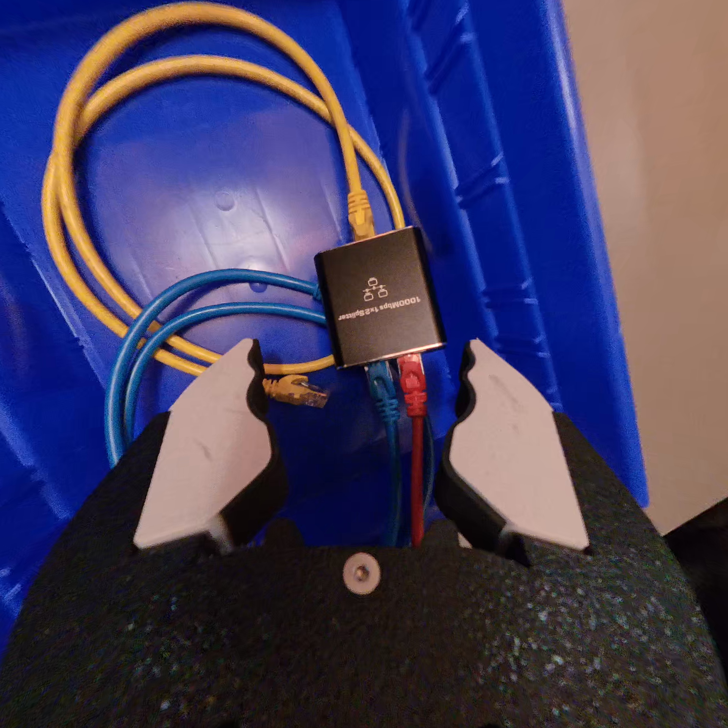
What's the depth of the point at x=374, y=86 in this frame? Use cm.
Roughly 15.8 centimetres.
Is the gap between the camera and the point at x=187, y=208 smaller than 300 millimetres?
yes
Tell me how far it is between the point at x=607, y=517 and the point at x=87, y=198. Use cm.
My estimate is 22.9 centimetres.
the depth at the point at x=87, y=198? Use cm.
I'd say 14.7 centimetres.
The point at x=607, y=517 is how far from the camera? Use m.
It's roughly 0.061 metres from the lens.
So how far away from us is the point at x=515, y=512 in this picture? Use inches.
That's 2.4 inches.
